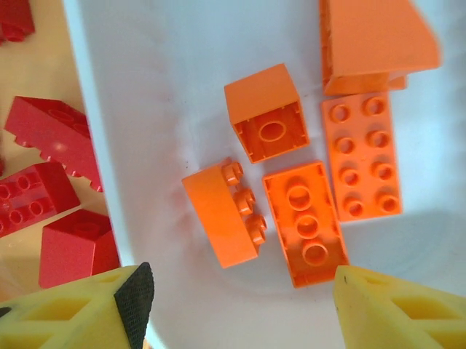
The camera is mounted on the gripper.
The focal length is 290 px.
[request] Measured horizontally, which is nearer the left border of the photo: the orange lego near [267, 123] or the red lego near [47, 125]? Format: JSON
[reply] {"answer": "the red lego"}
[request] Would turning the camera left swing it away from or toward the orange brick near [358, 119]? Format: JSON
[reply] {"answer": "away from"}
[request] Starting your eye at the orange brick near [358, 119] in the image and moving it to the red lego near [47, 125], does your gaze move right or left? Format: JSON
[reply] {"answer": "left"}
